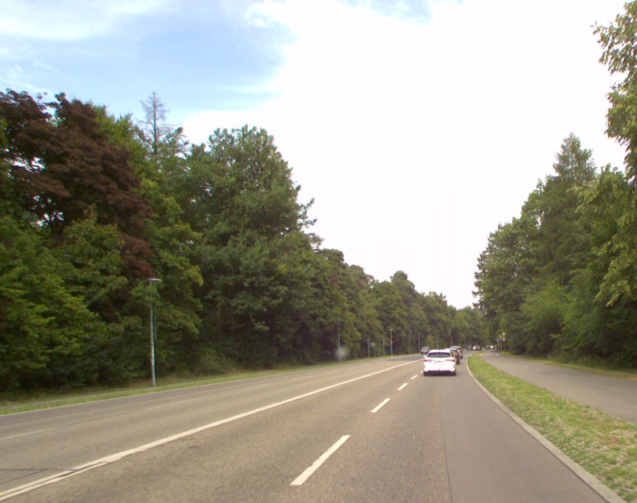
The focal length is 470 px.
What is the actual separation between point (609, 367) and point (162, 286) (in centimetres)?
2543

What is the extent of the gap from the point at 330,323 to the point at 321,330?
4.33m

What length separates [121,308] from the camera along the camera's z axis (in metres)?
25.3

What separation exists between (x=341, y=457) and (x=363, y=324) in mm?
70346

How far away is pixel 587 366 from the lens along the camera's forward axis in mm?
25070

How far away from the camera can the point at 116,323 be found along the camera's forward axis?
24.9 meters

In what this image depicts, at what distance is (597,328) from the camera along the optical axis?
2238 cm

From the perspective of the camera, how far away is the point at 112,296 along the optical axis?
995 inches

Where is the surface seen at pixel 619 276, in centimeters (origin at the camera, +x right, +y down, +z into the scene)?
(1098, 72, 1556)

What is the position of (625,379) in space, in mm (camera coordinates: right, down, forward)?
(12120, 4801, 16108)

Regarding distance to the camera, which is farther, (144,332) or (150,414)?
(144,332)

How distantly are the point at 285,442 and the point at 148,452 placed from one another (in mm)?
1927

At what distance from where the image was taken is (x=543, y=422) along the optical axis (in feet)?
26.2

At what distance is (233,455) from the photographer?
22.2ft

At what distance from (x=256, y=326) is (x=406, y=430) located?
34742 mm

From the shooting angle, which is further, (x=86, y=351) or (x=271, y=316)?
(x=271, y=316)

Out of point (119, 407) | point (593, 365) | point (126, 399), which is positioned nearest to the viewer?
point (119, 407)

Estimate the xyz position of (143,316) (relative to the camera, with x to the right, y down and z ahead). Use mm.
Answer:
(-8679, 3534, 26522)

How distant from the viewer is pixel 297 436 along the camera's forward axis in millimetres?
7827

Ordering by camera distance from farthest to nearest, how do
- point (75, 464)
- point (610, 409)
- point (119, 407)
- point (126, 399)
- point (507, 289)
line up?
1. point (507, 289)
2. point (126, 399)
3. point (119, 407)
4. point (610, 409)
5. point (75, 464)

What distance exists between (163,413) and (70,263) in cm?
1366

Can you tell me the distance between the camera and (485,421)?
27.7 ft

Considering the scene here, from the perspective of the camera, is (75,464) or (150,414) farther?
(150,414)
